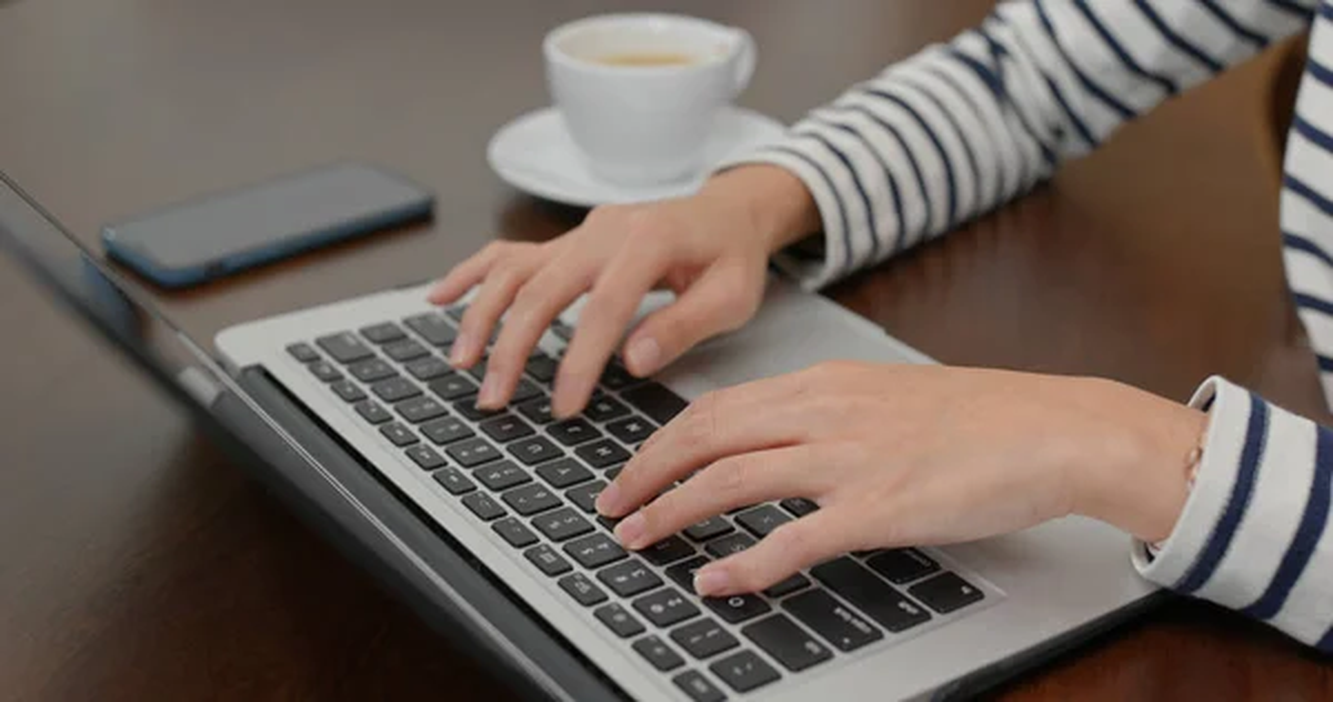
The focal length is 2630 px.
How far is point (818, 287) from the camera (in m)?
1.168
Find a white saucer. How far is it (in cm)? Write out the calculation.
Pixel: (569, 174)
Edges: (492, 167), (783, 132)
Size in pixels = √((783 - 492)² + (167 - 132)²) = 293 px
Actual size ≈ 14.1 cm
Distance from the camera = focal length × actual size / size in pixels = 2630 × 14.1 / 293 = 126.6 cm
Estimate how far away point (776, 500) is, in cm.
96.6
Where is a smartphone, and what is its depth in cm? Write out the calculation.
Pixel: (263, 223)
Edges: (107, 254), (427, 192)
Size in pixels = √((427 - 107)² + (254 - 192)²) = 326 px
Actual size ≈ 14.6 cm
Distance from the camera = focal length × actual size / size in pixels = 2630 × 14.6 / 326 = 117.8 cm
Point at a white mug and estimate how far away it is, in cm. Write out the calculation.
Pixel: (645, 92)
Edges: (556, 105), (754, 69)
Size in pixels = √((754 - 556)² + (105 - 69)²) = 201 px
Actual size ≈ 9.4 cm
Distance from the camera = focal length × actual size / size in pixels = 2630 × 9.4 / 201 = 123.0 cm
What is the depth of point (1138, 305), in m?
1.160
